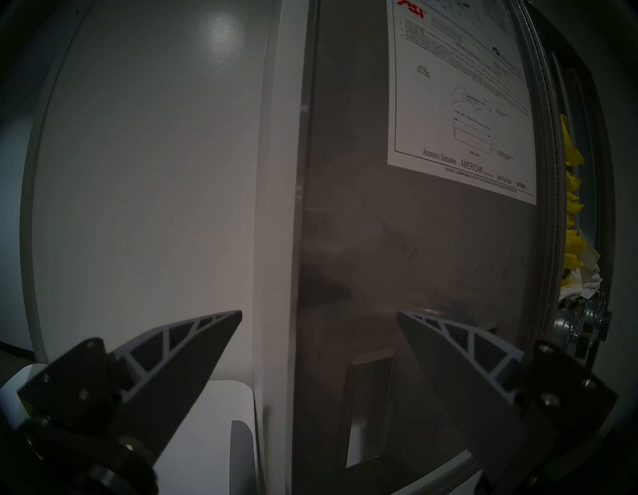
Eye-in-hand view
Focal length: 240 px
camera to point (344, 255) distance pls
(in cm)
12.9 cm
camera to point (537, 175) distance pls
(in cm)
21.9 cm
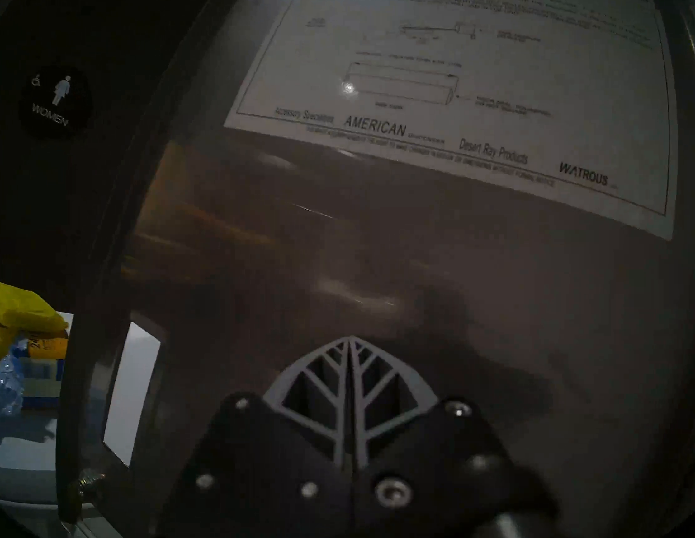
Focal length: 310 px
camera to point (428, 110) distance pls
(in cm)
15.6 cm
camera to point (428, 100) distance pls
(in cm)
15.6 cm
